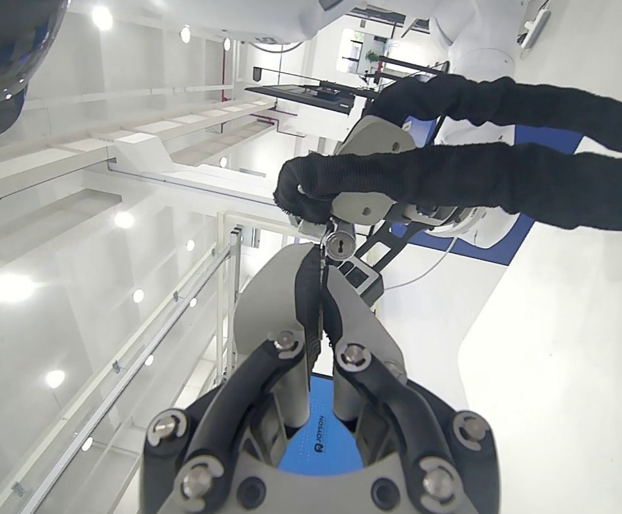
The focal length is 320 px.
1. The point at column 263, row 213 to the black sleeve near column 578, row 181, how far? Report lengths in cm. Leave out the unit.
597.4
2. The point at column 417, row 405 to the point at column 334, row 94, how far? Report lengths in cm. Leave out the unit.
287.6
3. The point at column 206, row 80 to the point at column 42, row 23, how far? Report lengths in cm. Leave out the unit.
743.1
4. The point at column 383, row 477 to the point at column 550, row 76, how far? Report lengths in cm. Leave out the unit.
228.6
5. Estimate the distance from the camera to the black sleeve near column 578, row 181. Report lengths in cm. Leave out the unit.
12.8
